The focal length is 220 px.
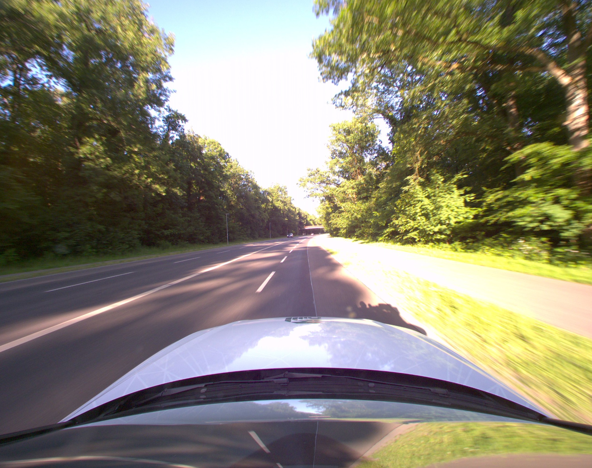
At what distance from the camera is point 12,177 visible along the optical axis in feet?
35.5

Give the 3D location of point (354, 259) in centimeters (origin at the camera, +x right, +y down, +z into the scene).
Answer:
(300, 147, 1231)

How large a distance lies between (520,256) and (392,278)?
661cm

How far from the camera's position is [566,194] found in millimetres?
7374

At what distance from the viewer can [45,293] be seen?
5931mm

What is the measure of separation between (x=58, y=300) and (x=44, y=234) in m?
14.4

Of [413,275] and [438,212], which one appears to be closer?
[413,275]

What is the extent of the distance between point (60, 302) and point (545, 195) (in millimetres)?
15230

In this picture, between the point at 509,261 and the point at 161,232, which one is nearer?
the point at 509,261

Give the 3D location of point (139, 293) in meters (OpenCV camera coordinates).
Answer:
(-4.29, 1.60, 5.92)

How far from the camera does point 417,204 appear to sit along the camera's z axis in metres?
14.9

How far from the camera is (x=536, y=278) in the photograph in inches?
247

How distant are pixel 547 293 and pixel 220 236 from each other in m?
41.7

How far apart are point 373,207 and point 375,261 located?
83.3 feet

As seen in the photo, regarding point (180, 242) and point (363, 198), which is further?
point (363, 198)

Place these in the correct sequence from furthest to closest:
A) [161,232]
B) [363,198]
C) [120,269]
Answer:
[363,198], [161,232], [120,269]

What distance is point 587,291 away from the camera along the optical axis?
488 centimetres

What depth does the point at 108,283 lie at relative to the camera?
7.11 m

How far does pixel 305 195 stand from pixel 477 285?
136ft

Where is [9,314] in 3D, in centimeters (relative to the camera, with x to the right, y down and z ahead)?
(-578, 161, 441)

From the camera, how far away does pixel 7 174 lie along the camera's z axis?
472 inches

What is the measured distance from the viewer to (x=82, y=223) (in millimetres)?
15969

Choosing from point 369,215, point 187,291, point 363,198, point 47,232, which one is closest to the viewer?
point 187,291
